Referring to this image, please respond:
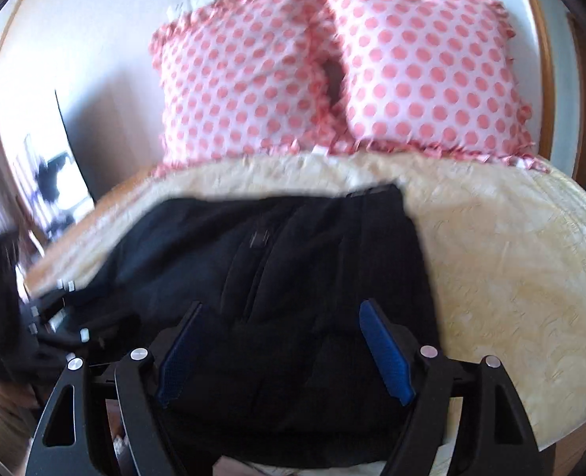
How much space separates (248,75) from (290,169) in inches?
9.56

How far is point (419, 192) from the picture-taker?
281mm

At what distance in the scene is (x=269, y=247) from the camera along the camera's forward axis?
0.191 metres

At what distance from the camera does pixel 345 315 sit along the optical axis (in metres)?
0.144

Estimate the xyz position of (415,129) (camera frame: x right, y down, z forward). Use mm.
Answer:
(220, -193, 368)

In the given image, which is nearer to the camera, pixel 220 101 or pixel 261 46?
pixel 261 46

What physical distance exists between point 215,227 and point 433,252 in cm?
21.1

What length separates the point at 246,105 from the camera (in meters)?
0.453

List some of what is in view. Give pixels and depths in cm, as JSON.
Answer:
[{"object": "pants", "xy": [305, 259], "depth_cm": 17.5}]

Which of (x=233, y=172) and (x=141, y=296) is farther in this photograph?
(x=233, y=172)

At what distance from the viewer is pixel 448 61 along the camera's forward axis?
275 mm

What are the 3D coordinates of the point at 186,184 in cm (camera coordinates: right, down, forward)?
(-21.3, -10.8, 45.1)

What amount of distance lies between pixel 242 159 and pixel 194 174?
11.2 cm

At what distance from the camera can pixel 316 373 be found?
0.125 m

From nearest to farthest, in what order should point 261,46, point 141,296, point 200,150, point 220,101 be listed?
point 141,296
point 261,46
point 220,101
point 200,150

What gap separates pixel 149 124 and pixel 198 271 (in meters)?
0.764

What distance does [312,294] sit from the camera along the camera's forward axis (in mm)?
158

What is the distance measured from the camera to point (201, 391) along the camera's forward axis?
123mm
